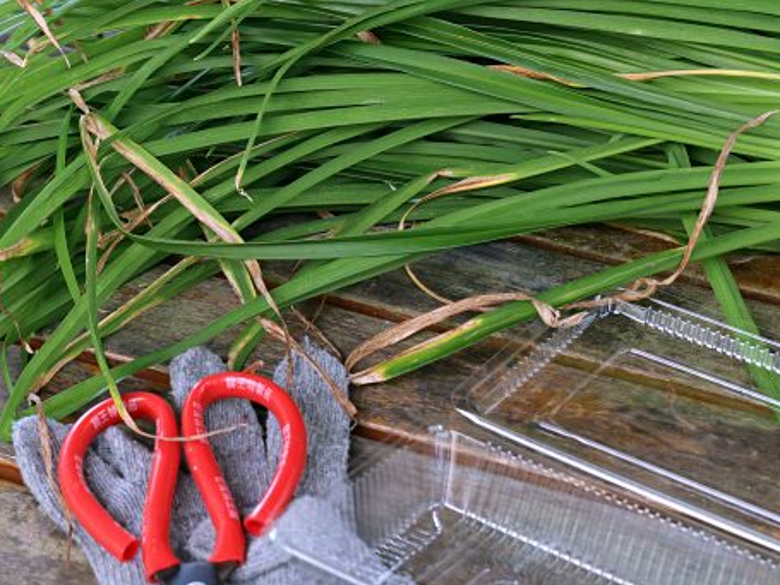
<question>What's the camera depth reading for the transparent plastic lid seen at (739, 433) (m)? Number only.</question>
<answer>0.895</answer>
<question>How far does the gray work glove seen at (268, 560) sit from the red-handled scissors seen at (208, 482) (m)? Number only.</question>
<answer>0.041</answer>
